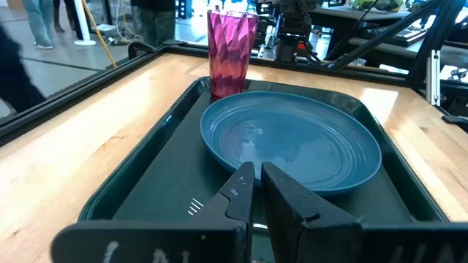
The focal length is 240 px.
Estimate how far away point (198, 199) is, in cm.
27.4
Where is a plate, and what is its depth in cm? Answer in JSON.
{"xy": [281, 128], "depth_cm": 41.0}
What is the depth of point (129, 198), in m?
0.263
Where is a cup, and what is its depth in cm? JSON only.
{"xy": [231, 25], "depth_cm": 40.1}
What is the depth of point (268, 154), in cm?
34.8
